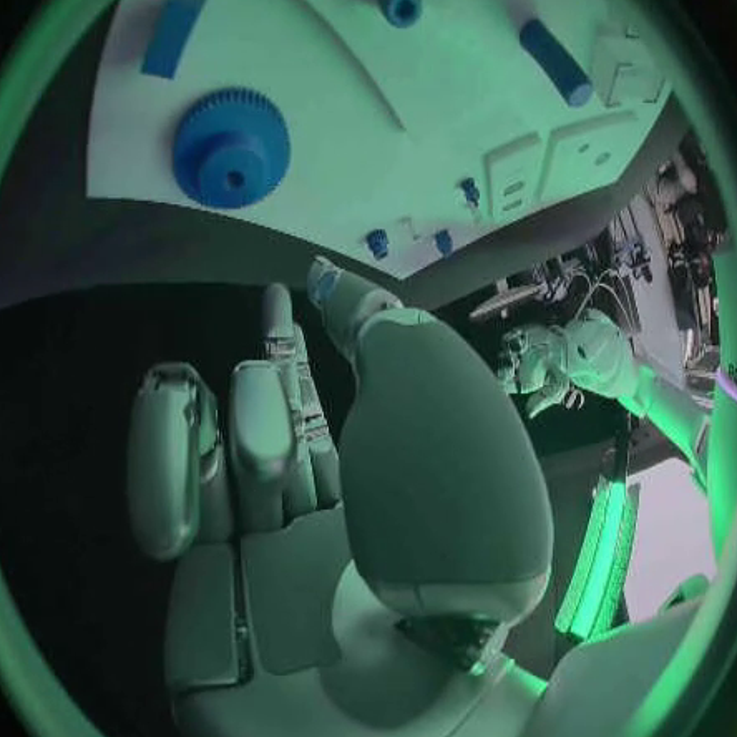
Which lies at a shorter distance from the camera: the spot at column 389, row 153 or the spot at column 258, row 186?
spot at column 258, row 186

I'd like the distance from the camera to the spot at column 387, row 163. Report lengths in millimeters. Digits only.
135

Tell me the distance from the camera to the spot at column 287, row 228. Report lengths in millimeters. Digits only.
167

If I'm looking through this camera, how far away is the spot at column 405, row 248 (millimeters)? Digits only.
271

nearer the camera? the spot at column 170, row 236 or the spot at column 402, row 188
spot at column 170, row 236

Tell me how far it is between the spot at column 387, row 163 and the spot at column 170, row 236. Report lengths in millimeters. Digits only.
163

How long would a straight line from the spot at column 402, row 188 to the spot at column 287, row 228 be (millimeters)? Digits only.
100

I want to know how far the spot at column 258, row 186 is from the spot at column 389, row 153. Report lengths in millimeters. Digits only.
89

